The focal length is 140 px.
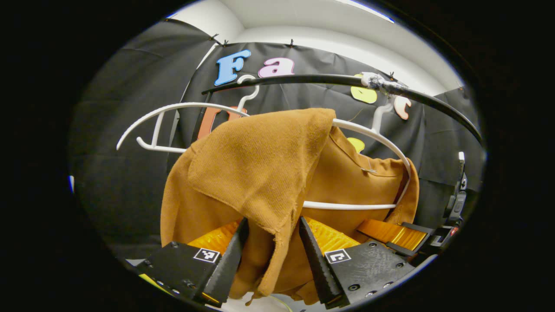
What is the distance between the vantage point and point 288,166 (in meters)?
0.084

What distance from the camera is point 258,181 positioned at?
82mm

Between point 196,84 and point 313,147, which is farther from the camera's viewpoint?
point 196,84

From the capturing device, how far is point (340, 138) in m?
0.116

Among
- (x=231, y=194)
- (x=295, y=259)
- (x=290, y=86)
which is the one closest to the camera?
(x=231, y=194)

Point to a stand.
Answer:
[428,99]

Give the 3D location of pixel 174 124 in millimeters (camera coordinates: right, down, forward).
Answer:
(-589, -217, 610)

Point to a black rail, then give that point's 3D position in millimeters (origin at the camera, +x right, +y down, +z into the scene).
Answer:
(303, 80), at (35, -115, 152)

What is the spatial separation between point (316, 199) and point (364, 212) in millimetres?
71

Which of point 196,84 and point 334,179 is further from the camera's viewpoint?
point 196,84

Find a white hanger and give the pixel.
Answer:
(368, 134)

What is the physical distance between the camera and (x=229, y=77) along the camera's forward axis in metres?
0.600

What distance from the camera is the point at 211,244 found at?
71 millimetres

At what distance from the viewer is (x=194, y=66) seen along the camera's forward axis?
548 mm

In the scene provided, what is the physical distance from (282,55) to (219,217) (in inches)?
34.69

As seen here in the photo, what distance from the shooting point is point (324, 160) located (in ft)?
0.385

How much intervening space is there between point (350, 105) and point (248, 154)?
2.279ft

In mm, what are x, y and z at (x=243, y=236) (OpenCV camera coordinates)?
(-28, 76, 97)

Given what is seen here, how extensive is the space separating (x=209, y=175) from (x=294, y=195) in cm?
5.7

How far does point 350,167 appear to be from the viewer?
0.391 feet

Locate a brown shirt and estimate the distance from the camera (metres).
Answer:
[260,164], 0.084 metres
